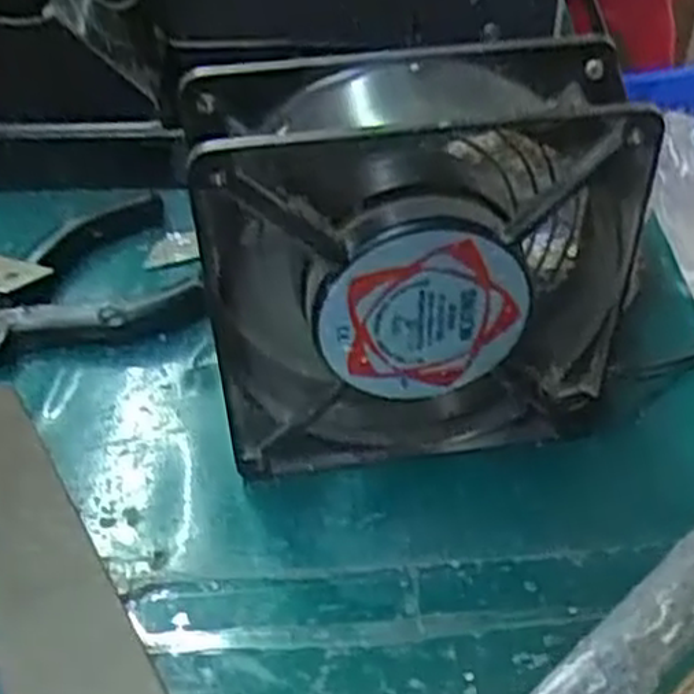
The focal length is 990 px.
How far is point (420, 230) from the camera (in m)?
0.27
